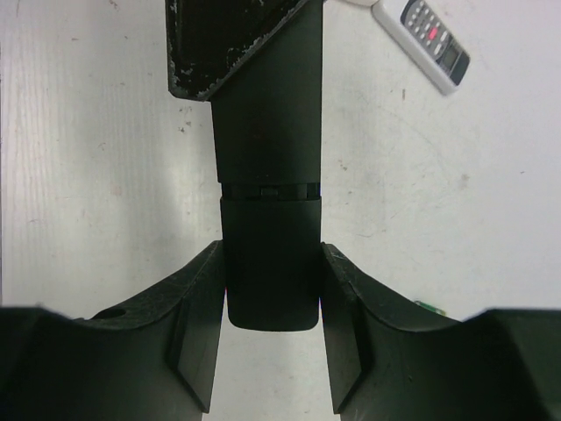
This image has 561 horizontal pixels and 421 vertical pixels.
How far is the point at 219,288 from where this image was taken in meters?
0.13

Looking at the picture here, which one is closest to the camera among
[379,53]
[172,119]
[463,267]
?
[172,119]

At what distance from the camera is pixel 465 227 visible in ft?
1.32

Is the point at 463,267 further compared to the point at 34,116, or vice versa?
the point at 463,267

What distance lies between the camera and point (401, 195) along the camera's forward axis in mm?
361

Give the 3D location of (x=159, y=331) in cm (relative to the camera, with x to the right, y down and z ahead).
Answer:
(-2.3, 2.3, 6.5)

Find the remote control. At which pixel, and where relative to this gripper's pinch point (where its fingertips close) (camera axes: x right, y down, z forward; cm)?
(427,39), offset (15.8, -19.6, 20.8)

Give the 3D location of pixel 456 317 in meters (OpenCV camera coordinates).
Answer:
(0.205, 0.124, 0.395)

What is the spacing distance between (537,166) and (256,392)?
467 millimetres

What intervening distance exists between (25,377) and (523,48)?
0.60 metres

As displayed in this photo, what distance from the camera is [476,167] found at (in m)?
0.41

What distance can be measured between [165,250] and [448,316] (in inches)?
12.58

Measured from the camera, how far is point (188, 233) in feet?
0.88

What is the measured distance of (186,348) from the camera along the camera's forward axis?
8.3cm

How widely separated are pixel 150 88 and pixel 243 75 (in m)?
0.17

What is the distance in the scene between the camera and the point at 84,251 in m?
0.24

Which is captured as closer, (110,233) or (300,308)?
(300,308)

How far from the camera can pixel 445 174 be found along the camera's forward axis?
390 millimetres
